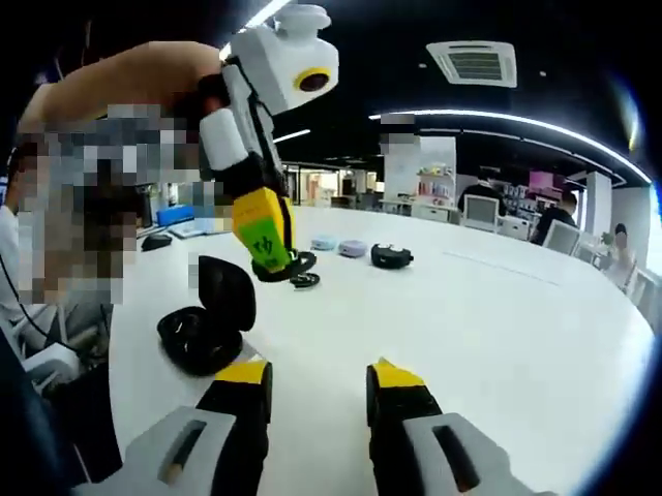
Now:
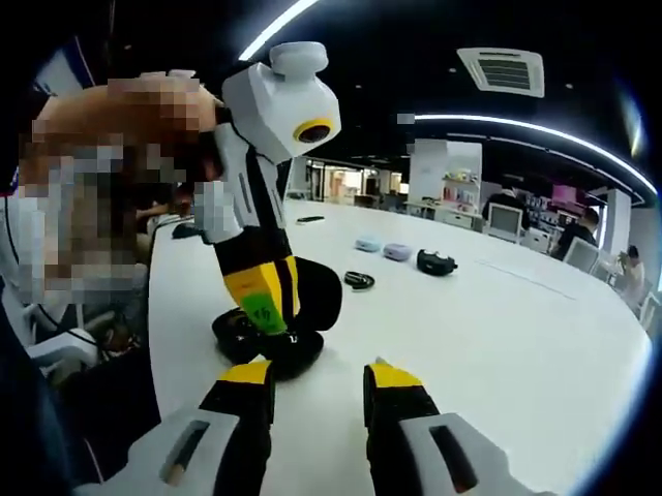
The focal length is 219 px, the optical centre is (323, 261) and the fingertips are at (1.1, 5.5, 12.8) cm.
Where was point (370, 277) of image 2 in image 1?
[315, 275]
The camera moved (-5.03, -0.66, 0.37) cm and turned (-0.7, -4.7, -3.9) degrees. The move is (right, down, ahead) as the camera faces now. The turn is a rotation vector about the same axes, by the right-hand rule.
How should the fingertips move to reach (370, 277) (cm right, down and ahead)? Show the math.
Same point in image 1: (315, 275)
Lens distortion: small
With the camera's turn undone = (315, 275) rotated by (0.7, 4.7, 3.9) degrees = (332, 272)
Shift in x = 332 - 370 = -38 px
Pixels from centre = 332 - 323 = 9 px
Depth = (focal length * move right - pixels from centre * move ahead) / shift = (219 * (-5.03) - 9 * 0.37) / (-38) = (-1101.57 - 3.33) / (-38) = -1104.9 / (-38) = 29.1 cm
Right of the camera = (x - centre x) * depth / focal length = (370 - 323) * 29.1 / 219 = 6.2 cm
Down from the camera = (y - centre y) * depth / focal length = (277 - 261) * 29.1 / 219 = 2.1 cm
From the fingertips = (right, down, depth) - fingertips = (6.2, 2.1, 29.1) - (1.1, 5.5, 12.8) = (5.1, -3.4, 16.3) cm
If I closed now, would that point be between the fingertips? no
